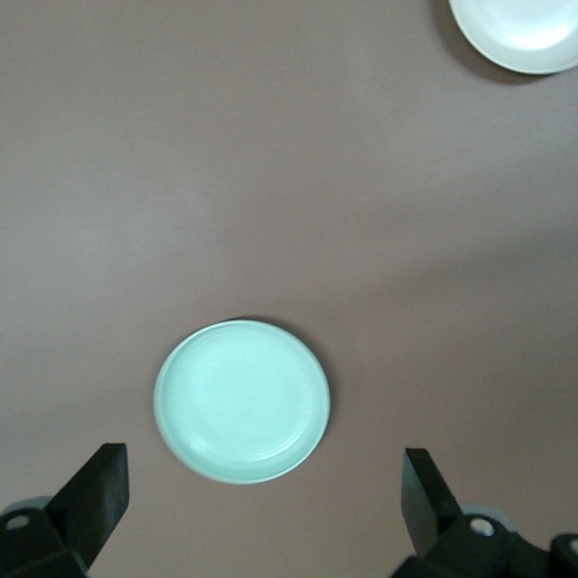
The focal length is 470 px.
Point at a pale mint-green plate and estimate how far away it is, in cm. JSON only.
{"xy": [240, 394], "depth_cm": 56.1}
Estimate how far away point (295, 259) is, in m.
0.54
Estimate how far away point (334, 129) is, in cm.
52.1
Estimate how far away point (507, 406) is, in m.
0.57
